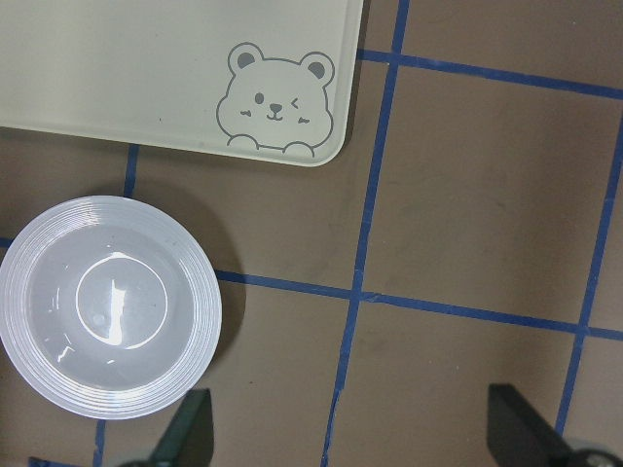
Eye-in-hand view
Compute the depth of the spot at [363, 151] in camera coordinates. Answer in centimeters. No need to be exact. Write numbers in words. Forty-five centimetres
The empty white round plate at [106, 306] is how far from the camera? Answer in centimeters. No need to be exact. Write numbers in words. Forty-six centimetres
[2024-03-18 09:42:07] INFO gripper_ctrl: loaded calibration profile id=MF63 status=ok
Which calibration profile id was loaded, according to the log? Profile MF63
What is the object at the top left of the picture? It is a pale tray with rounded corners and a winking bear drawn on it.
How far would I have to move to get from the spot at [399, 183] to the empty white round plate at [106, 306] in a straight line? Answer in centimeters. No need to be exact. Write numbers in words. Thirty-two centimetres
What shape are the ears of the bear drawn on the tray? The bear's ears are rounded.
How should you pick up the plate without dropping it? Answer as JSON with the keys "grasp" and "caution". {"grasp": "pinch the rim with one finger above and one below or outside the edge", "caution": "lift slowly and keep it level, as the surface looks smooth and may slip"}
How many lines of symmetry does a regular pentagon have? A regular pentagon has five lines of symmetry.
